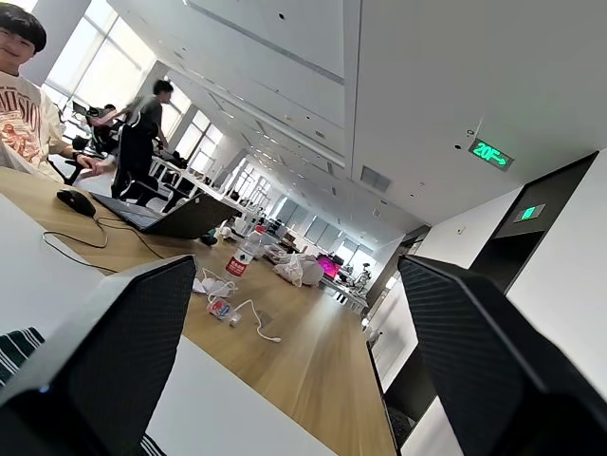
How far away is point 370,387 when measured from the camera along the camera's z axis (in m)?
0.820

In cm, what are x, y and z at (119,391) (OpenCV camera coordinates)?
(-3.9, 3.1, 6.2)

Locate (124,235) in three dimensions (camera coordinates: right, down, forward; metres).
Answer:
(-0.488, -0.032, 0.799)

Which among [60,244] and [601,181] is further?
[601,181]

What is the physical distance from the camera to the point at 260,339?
0.692 meters

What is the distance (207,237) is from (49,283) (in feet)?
2.674

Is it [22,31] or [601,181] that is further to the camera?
[601,181]

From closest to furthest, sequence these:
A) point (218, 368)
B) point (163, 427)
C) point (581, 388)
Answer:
point (581, 388) < point (163, 427) < point (218, 368)

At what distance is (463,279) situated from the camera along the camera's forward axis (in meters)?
0.070

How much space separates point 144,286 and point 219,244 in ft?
4.290

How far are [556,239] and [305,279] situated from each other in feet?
5.421

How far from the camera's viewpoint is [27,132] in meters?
1.258

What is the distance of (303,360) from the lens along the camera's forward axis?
0.726m

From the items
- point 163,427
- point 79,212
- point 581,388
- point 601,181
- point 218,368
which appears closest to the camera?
point 581,388

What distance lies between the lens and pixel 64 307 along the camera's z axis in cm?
41.6

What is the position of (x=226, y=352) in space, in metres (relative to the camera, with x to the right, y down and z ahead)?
(-0.145, 0.205, 0.556)

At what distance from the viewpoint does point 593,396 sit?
0.148ft

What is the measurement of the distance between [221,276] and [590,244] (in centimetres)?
195.6

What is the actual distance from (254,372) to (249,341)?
0.116 m

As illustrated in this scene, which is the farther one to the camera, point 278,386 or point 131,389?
point 278,386

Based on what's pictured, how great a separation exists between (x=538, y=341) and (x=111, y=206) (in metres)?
1.087

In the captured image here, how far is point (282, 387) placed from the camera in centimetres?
55.7

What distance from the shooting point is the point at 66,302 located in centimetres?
42.7
